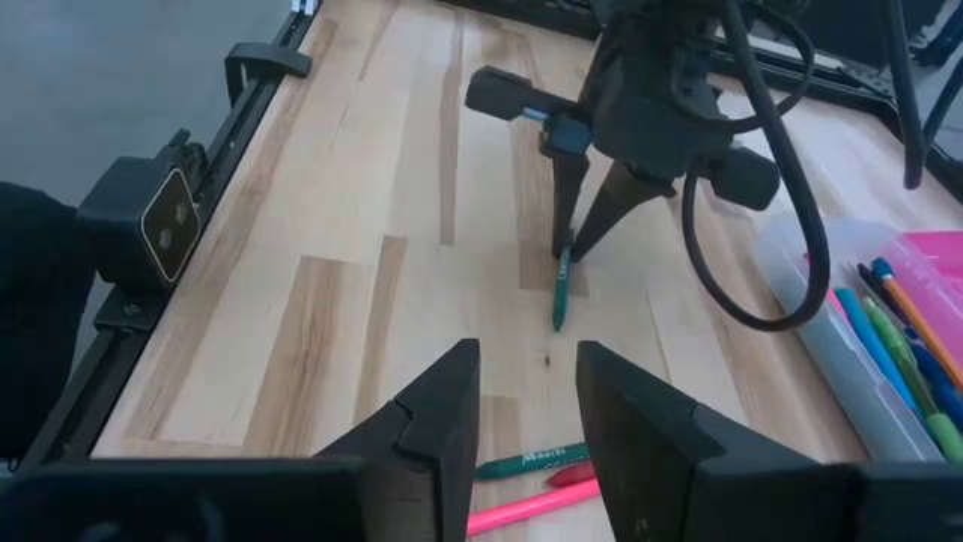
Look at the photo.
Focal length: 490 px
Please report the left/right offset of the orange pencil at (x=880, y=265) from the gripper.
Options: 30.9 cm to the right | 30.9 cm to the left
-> 30.9 cm to the right
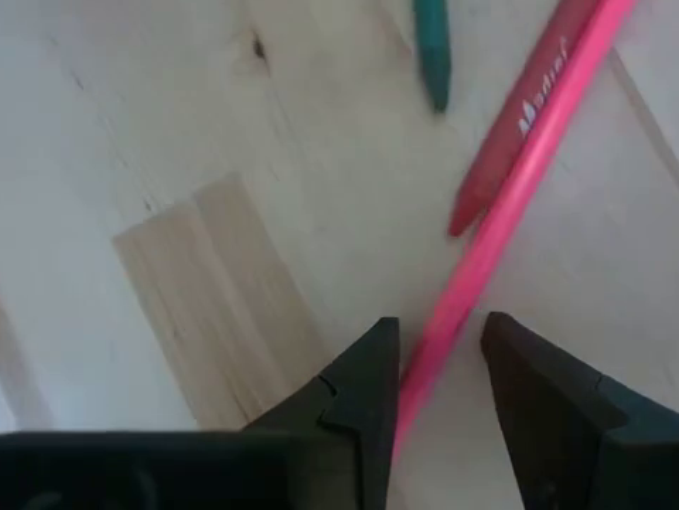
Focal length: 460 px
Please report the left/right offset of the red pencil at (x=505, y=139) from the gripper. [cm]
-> 1.1 cm to the right
